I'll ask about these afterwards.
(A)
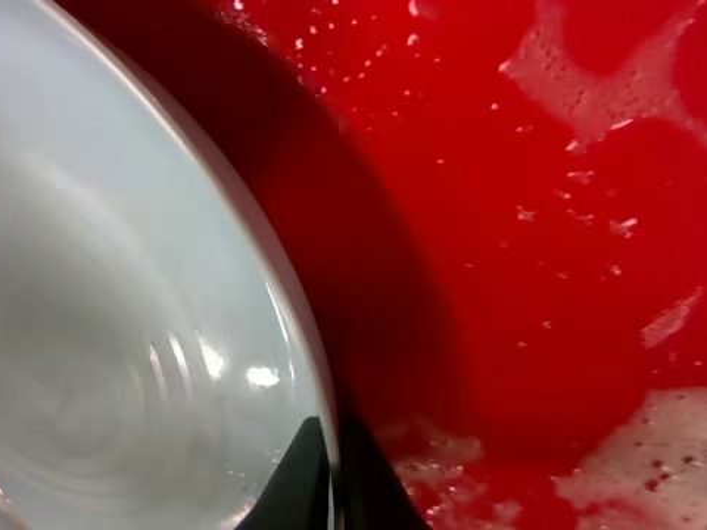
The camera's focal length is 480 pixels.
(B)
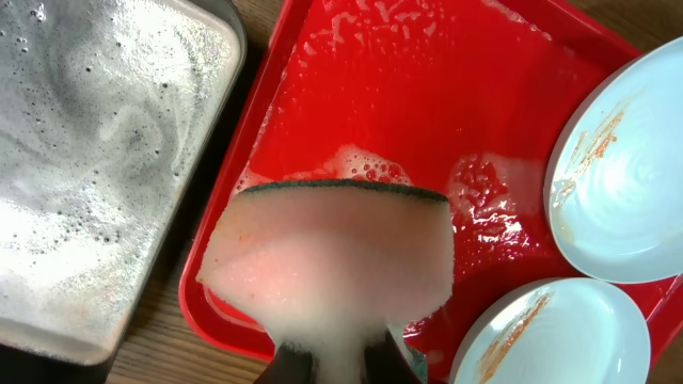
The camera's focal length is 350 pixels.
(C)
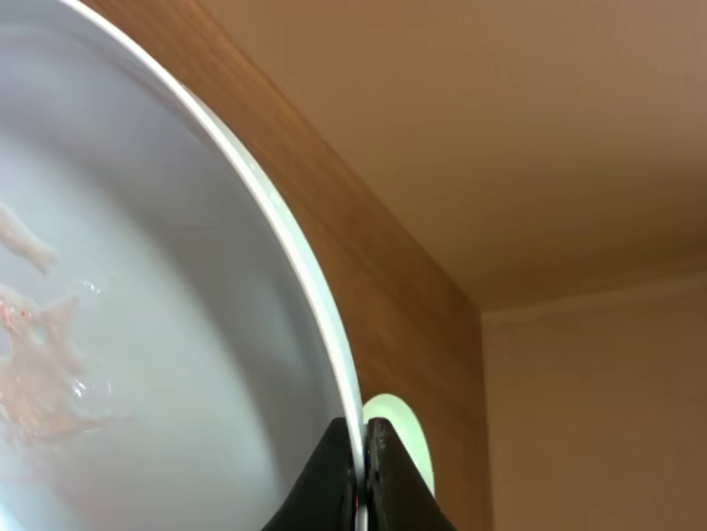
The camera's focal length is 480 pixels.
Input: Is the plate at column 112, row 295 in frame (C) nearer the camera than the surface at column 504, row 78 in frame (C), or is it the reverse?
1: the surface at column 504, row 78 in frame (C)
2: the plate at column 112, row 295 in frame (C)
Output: 2
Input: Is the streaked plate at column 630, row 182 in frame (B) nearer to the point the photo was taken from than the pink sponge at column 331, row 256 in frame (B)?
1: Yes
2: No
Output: 2
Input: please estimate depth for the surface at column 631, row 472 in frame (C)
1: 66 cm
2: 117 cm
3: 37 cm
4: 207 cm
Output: 1
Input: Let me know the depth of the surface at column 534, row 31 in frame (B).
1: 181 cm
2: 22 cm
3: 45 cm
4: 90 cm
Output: 2
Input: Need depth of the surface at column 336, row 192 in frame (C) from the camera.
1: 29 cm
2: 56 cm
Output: 2
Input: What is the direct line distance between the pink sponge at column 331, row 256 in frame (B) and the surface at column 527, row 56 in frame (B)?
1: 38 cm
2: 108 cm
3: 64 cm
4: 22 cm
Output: 4
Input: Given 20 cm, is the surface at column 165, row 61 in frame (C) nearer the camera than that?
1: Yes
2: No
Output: 2
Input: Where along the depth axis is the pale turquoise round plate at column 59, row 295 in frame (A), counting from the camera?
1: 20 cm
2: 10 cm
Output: 2
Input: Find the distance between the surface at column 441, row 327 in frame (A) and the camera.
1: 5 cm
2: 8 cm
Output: 2
